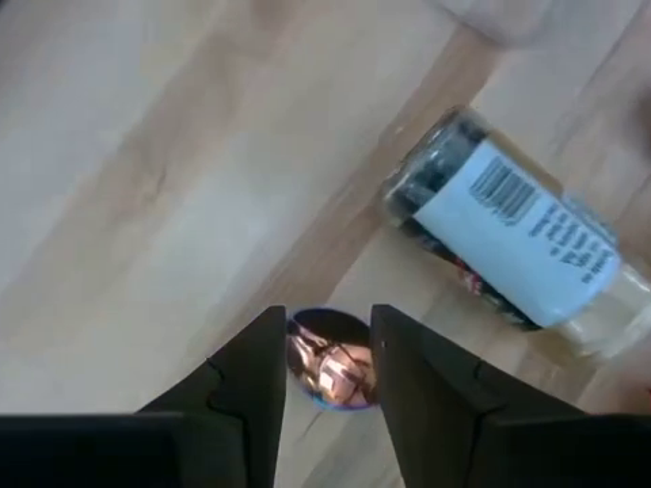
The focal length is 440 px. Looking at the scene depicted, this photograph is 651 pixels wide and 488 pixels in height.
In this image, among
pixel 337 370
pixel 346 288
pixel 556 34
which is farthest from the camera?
pixel 556 34

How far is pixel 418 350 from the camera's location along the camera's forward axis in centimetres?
8.0

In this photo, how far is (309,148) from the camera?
0.220 meters

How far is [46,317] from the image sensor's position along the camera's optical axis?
0.199m

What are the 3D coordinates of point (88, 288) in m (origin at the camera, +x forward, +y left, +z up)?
(0.202, 0.114, -0.021)

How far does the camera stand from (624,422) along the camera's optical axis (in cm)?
3.8

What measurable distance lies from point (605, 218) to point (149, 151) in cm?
23.4

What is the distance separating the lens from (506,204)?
0.168 meters

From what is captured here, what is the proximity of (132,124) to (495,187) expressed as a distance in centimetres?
16.9

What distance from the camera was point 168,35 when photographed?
217 millimetres

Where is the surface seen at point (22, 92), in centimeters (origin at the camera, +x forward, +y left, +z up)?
(20.5, 15.0, 7.5)

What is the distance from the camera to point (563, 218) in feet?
0.560

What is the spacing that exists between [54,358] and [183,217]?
0.090m

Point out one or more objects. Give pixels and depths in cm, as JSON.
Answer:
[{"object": "blue-handled spoon", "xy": [326, 369], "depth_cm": 18.9}, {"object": "white label", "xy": [522, 236], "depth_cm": 16.9}]

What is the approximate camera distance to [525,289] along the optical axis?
6.86 inches

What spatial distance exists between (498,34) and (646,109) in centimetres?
8.8

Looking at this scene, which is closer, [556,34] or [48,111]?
[48,111]

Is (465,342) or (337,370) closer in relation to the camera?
(337,370)
